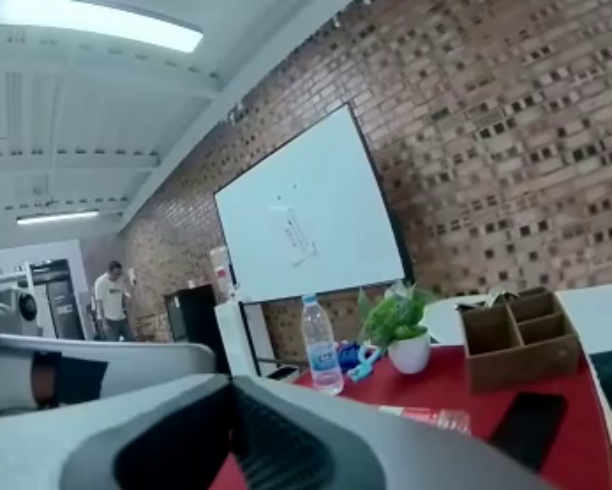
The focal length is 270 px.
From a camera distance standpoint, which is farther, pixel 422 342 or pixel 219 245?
pixel 219 245

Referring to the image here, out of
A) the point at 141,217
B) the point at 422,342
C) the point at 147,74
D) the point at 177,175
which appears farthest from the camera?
the point at 141,217

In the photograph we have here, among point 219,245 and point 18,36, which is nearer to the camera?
point 18,36

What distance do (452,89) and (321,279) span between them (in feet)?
4.038

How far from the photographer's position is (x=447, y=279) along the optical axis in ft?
4.631

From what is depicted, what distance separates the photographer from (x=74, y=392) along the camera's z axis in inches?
2.87

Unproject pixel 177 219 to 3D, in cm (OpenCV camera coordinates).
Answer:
(-152.1, -31.4, 290.6)

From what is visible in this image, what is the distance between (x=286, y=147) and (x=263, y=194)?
0.338m

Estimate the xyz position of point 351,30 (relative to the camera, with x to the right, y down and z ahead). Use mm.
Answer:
(364, -1349, 1474)

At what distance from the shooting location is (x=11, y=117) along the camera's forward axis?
51.09 inches

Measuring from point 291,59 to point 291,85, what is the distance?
0.212 meters

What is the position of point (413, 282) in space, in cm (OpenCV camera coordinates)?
(49.7, 17.0, 123.3)

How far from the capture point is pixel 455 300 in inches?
51.91

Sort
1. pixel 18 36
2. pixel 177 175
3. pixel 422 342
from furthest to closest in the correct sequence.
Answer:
pixel 177 175 → pixel 18 36 → pixel 422 342

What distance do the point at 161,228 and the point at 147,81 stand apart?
198.8 cm

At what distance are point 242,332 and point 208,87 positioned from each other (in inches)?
87.63

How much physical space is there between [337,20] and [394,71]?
57.5 centimetres

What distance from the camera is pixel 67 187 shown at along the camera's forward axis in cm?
279.6

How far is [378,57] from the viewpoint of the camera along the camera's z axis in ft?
4.681

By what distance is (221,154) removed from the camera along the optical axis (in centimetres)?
231.5

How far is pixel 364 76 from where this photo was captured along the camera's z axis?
1.500m

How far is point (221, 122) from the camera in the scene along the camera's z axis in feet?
7.435
